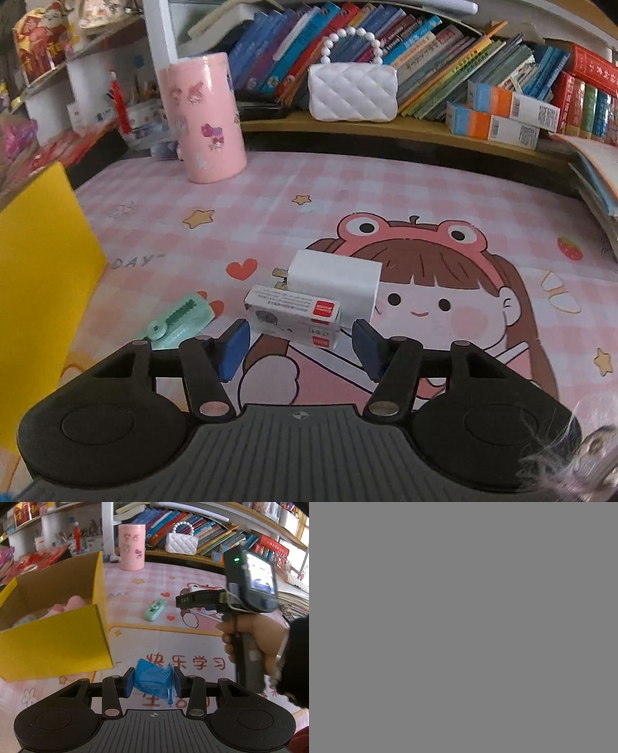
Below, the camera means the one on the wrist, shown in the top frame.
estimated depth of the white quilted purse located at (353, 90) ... 34.2 cm.
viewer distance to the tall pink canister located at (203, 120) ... 30.0 cm.
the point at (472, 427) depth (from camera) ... 4.5 cm.
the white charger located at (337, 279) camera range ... 15.6 cm.
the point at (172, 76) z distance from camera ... 26.4 cm.
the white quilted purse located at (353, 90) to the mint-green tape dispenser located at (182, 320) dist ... 35.0 cm.
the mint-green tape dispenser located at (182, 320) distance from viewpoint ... 17.4 cm.
